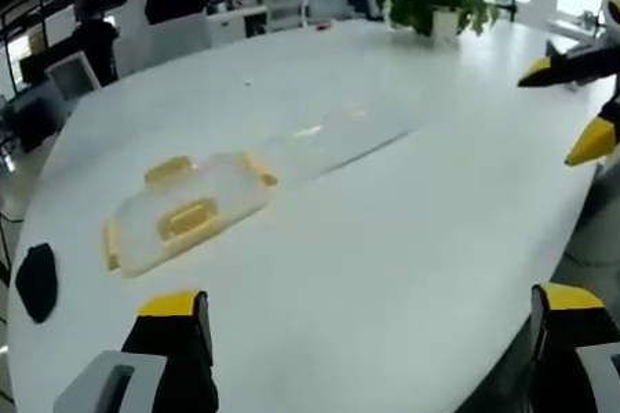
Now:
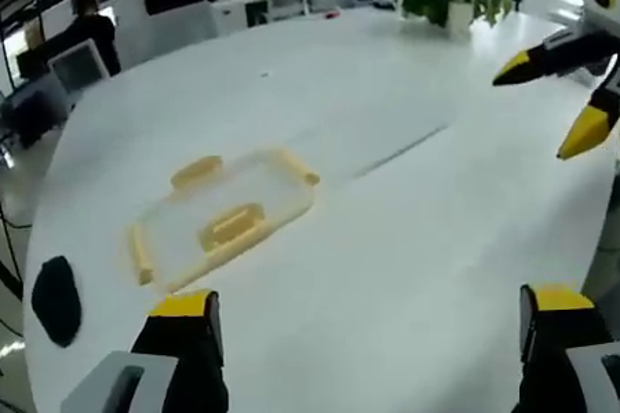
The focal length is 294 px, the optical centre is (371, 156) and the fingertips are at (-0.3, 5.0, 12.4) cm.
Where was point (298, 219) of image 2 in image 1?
[253, 216]
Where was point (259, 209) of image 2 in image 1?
[213, 205]
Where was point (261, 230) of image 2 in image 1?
[214, 224]
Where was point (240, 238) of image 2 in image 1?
[195, 230]
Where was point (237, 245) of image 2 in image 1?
[193, 237]
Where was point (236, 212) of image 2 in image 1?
[191, 206]
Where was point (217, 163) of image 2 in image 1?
[185, 162]
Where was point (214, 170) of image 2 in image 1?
[182, 169]
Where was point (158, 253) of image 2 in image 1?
[124, 241]
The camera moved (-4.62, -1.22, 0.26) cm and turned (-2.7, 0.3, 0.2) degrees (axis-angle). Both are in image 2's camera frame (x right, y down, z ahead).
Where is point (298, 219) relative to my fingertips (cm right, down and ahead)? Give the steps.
In image 1: (253, 216)
Lens distortion: too large to triangulate
Depth ≈ 24.8 cm
Right of the camera ≈ -6.4 cm
Down from the camera ≈ 5.5 cm
Offset = (right, down, depth) - fingertips = (-6.4, 5.5, 24.8) - (-0.3, 5.0, 12.4) = (-6.1, 0.5, 12.4) cm
If I closed now, would that point be between the fingertips? no
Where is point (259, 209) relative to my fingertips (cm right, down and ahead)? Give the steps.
In image 1: (213, 205)
Lens distortion: too large to triangulate
Depth ≈ 22.2 cm
Right of the camera ≈ -9.0 cm
Down from the camera ≈ 4.3 cm
Offset = (right, down, depth) - fingertips = (-9.0, 4.3, 22.2) - (-0.3, 5.0, 12.4) = (-8.7, -0.7, 9.8) cm
If I closed now, would that point be between the fingertips? no
